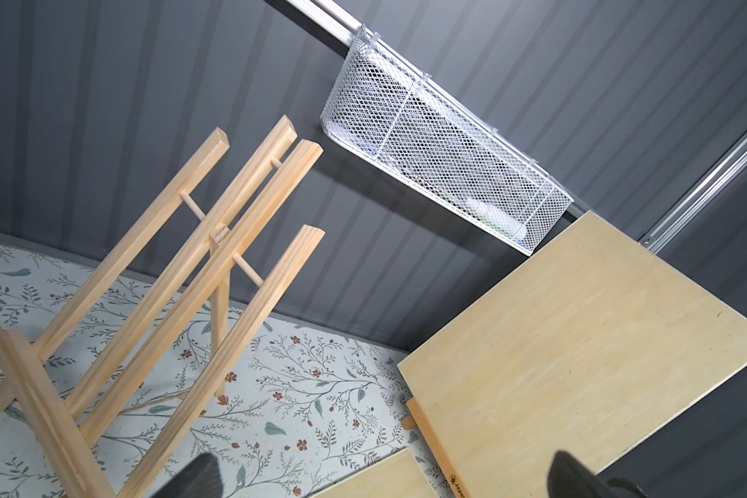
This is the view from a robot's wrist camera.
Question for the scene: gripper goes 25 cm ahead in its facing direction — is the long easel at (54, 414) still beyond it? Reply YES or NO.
NO
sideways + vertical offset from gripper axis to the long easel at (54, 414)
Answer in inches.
11.1 left and 5.5 down
